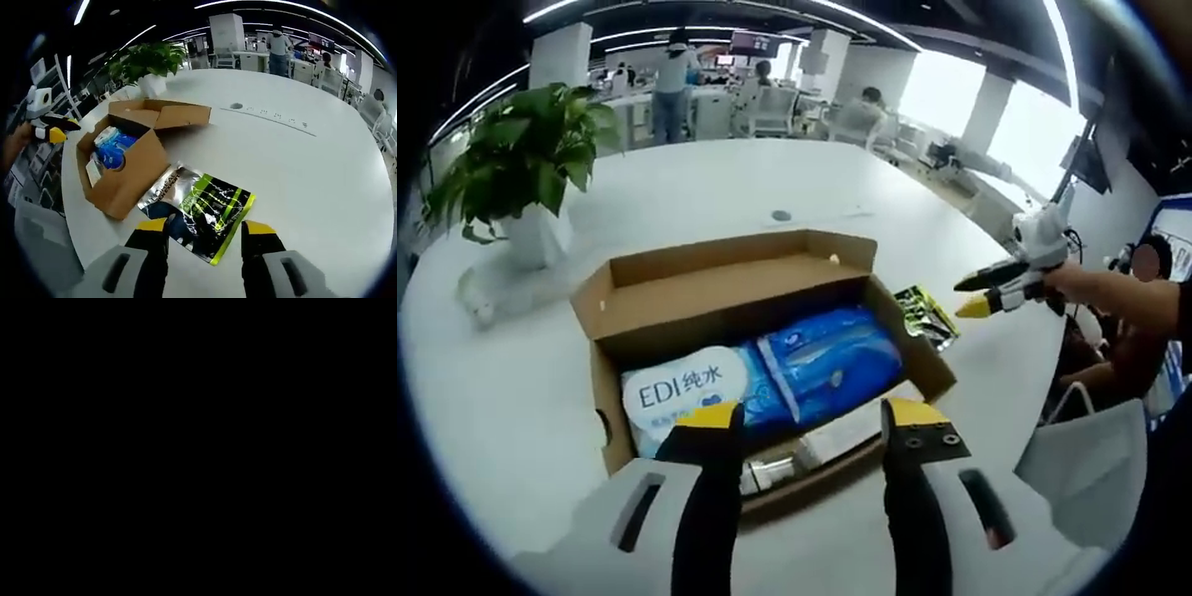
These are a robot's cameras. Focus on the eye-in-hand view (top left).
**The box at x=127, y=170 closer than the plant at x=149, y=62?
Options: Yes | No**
Yes

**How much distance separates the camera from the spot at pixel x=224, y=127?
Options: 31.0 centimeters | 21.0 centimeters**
31.0 centimeters

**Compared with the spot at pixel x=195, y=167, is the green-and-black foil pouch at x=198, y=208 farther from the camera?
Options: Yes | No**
No

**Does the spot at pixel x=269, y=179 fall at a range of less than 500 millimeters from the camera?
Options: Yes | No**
Yes

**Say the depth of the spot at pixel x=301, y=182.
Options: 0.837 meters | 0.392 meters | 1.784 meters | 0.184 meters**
0.184 meters

